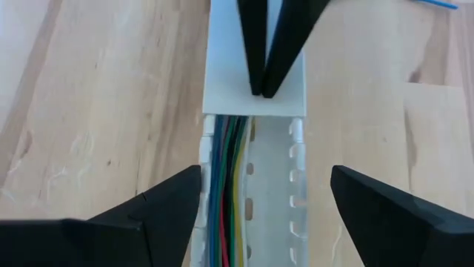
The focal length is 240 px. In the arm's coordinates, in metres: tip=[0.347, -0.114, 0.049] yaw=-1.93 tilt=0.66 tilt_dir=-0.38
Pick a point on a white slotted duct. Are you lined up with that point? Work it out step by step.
White slotted duct: pixel (278, 185)
Spot straight below the gripper: (254, 188)
Error right in the image ≈ 0.016 m
Error up in the image ≈ 0.002 m
Image right, in the arm's axes = (cos(yaw), sin(yaw)) = (cos(-1.93), sin(-1.93)) = (-0.352, -0.936)
Image up, in the arm's axes = (-sin(yaw), cos(yaw)) = (0.936, -0.352)
Move = error right · image right + error up · image up = 0.016 · (-0.352, -0.936) + 0.002 · (0.936, -0.352) = (-0.004, -0.016) m
Goal = tip + move = (0.347, -0.114) + (-0.004, -0.016) = (0.343, -0.130) m
Distance to move = √((-0.004)² + (-0.016)²) = 0.016 m
Lined up (within 0.02 m)? 0.016 < 0.02, so yes
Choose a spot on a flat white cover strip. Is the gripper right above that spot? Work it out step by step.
Flat white cover strip: pixel (227, 80)
Spot straight below the gripper: (254, 188)
Error right in the image ≈ -0.017 m
Error up in the image ≈ 0.053 m
Image right, in the arm's axes = (cos(yaw), sin(yaw)) = (cos(-1.93), sin(-1.93)) = (-0.352, -0.936)
Image up, in the arm's axes = (-sin(yaw), cos(yaw)) = (0.936, -0.352)
Move = error right · image right + error up · image up = -0.017 · (-0.352, -0.936) + 0.053 · (0.936, -0.352) = (0.056, -0.003) m
Goal = tip + move = (0.347, -0.114) + (0.056, -0.003) = (0.403, -0.117) m
Distance to move = √(0.056² + (-0.003)²) = 0.056 m
Lined up (within 0.02 m)? 0.056 ≥ 0.02, so no
